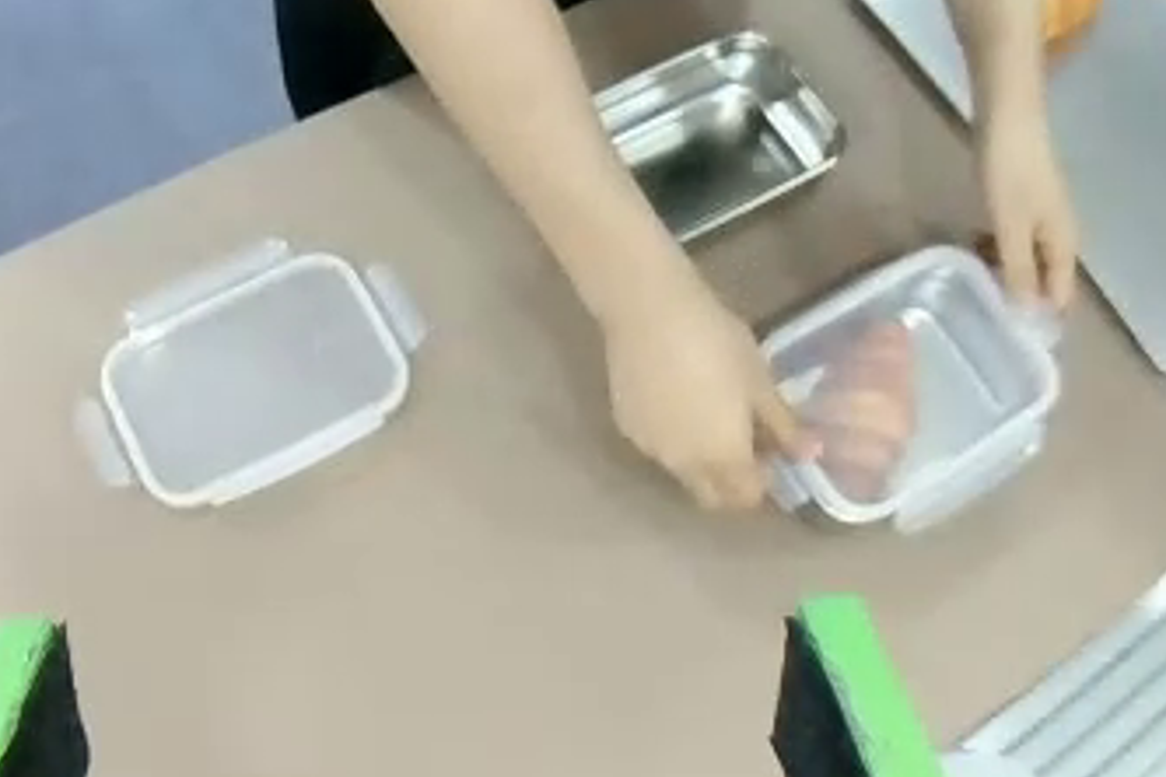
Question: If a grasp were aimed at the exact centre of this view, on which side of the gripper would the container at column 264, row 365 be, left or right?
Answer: left

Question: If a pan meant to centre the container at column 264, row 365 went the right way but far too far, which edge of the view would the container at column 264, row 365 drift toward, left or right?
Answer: right

